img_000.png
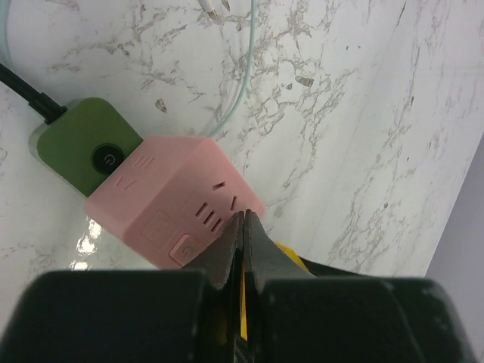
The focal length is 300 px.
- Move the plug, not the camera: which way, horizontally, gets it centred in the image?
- Right
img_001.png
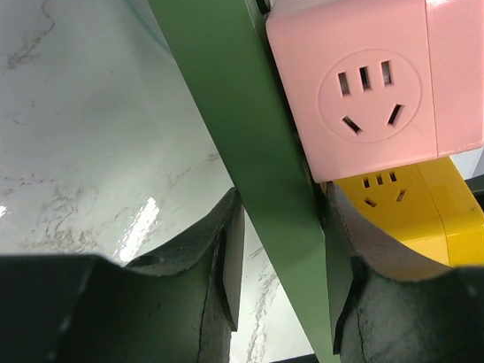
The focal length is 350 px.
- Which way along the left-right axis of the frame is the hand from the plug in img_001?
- Left
